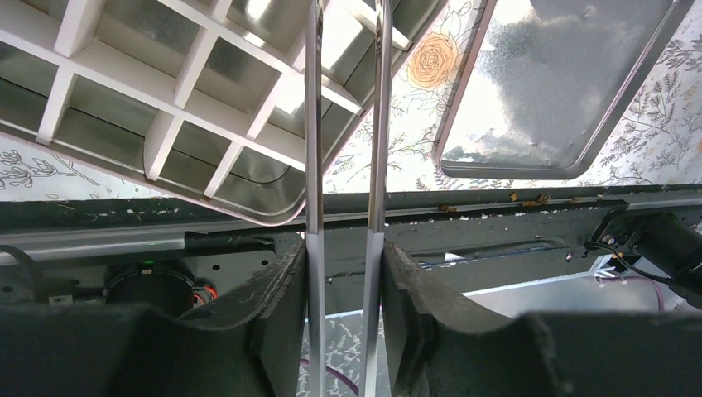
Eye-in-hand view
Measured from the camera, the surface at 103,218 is 273 millimeters away.
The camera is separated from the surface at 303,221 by 322 millimeters.
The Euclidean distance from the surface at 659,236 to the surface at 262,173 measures 511 millimeters.
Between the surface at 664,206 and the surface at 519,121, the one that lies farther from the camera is the surface at 664,206.
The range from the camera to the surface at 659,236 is 459 millimeters.
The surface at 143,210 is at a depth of 279 millimeters.
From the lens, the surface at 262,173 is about 266 millimeters away.
